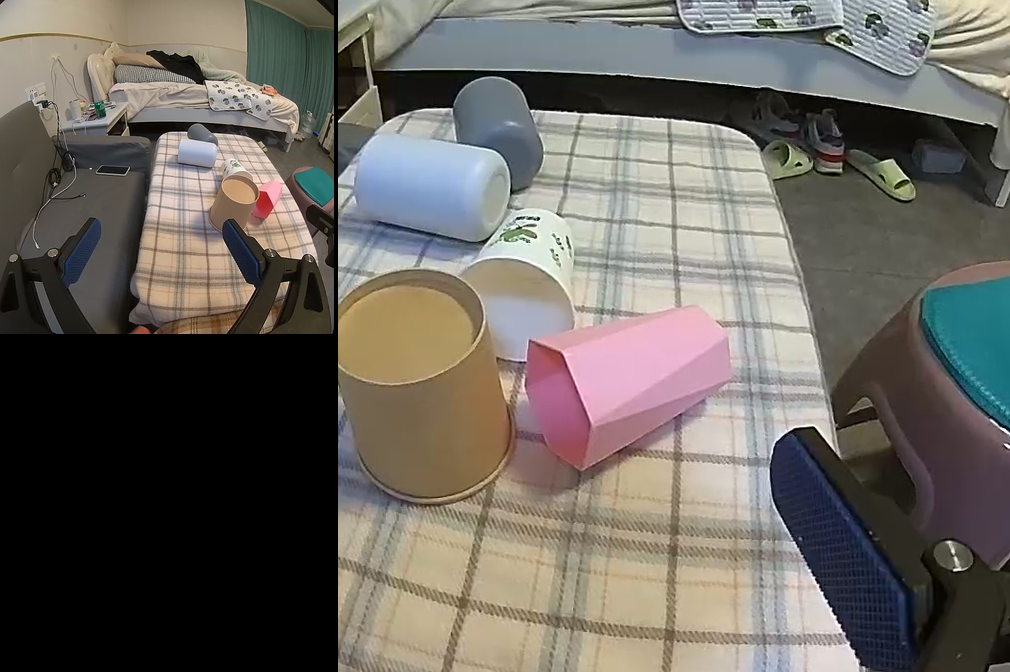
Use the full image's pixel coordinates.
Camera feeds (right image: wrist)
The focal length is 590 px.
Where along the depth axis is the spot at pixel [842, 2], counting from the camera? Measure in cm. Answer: 118.4cm
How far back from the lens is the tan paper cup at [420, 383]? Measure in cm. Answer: 21.6cm
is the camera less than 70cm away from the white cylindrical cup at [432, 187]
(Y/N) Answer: Y
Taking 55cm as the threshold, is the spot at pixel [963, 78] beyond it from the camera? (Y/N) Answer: Y
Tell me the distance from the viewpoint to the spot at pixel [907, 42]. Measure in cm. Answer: 124.0cm
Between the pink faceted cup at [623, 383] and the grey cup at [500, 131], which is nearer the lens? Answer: the pink faceted cup
